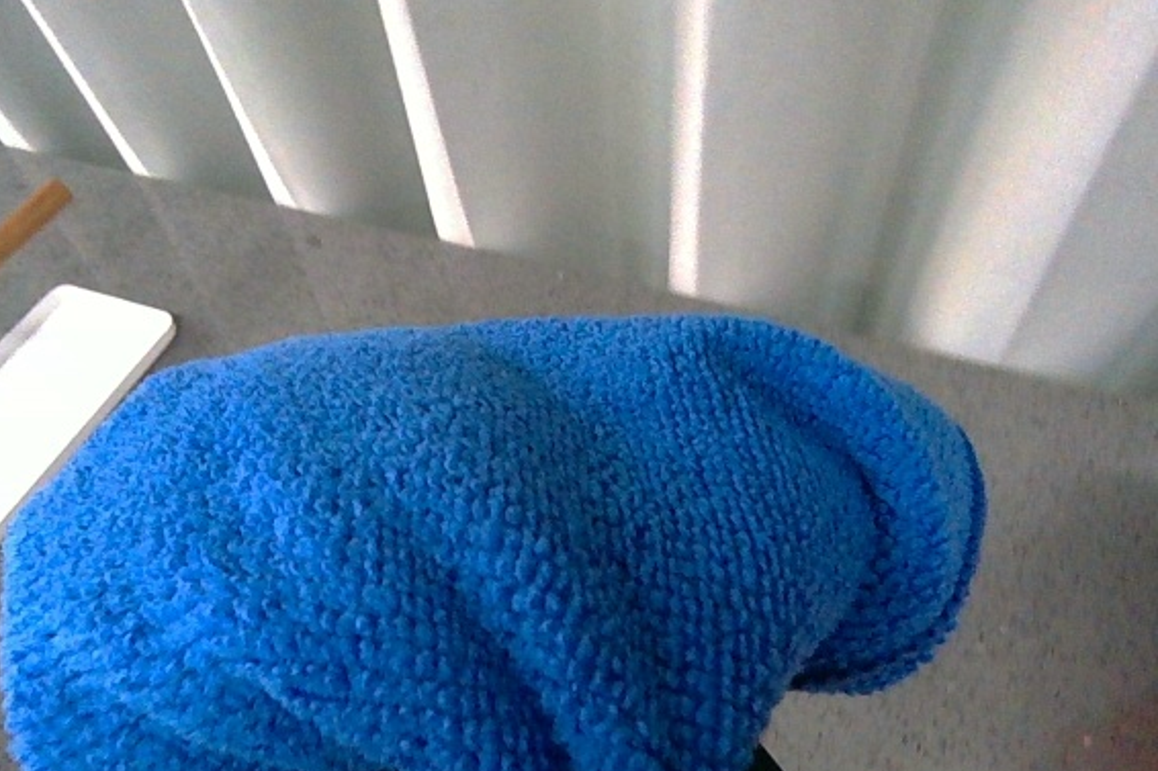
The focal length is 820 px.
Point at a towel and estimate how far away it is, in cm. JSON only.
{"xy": [481, 602], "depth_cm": 6.7}
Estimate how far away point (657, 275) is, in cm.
50.0
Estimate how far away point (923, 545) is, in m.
0.088
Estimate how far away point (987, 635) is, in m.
0.337
